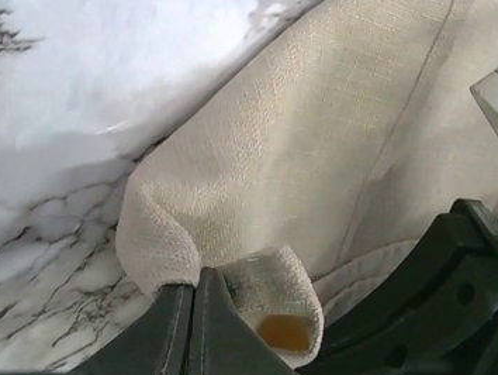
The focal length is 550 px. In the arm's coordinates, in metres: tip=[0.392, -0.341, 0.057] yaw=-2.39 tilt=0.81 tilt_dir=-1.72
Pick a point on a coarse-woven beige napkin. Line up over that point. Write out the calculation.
Coarse-woven beige napkin: pixel (320, 164)
Spot straight below the gripper: (127, 232)
Error right in the image ≈ 0.083 m
Error up in the image ≈ 0.006 m
Image right, in the arm's axes = (cos(yaw), sin(yaw)) = (cos(-2.39), sin(-2.39)) = (-0.731, -0.683)
Image up, in the arm's axes = (-sin(yaw), cos(yaw)) = (0.683, -0.731)
Move = error right · image right + error up · image up = 0.083 · (-0.731, -0.683) + 0.006 · (0.683, -0.731) = (-0.057, -0.061) m
Target = tip + move = (0.392, -0.341) + (-0.057, -0.061) = (0.335, -0.402) m
Distance to move = √((-0.057)² + (-0.061)²) = 0.083 m
Lined up before the move (within 0.02 m)? 0.083 ≥ 0.02, so no
